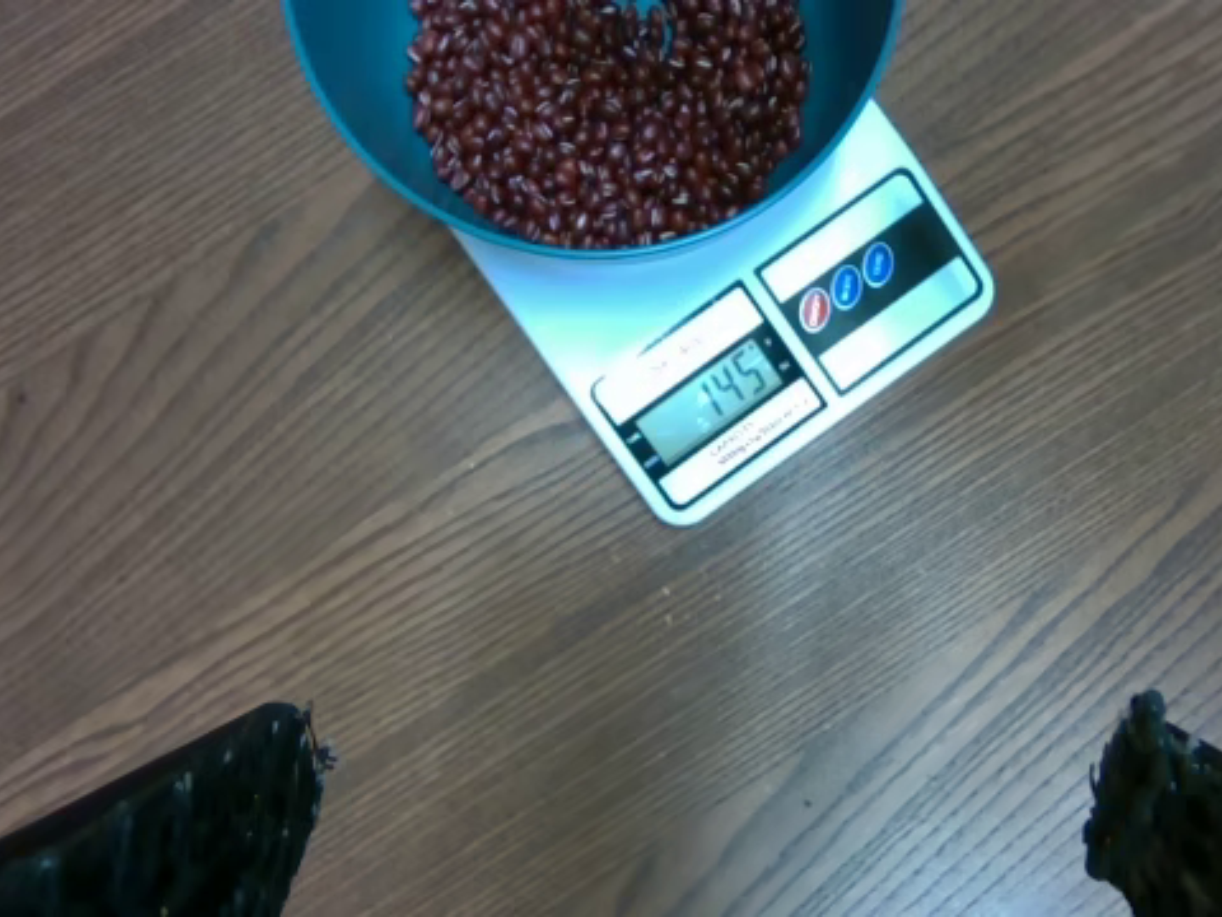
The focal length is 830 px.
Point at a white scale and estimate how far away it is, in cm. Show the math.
Pixel: (721, 345)
Edge pixels: (566, 387), (907, 146)
Size in pixels = √((907 − 566)² + (387 − 146)²) = 418 px
Actual size ≈ 15.2 cm
Depth = focal length × actual size / size in pixels = 830 × 15.2 / 418 = 30.2 cm
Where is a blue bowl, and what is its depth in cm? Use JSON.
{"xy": [352, 49], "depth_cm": 24.2}
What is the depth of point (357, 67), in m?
0.243
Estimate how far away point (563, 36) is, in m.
0.269
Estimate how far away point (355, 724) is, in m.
0.312
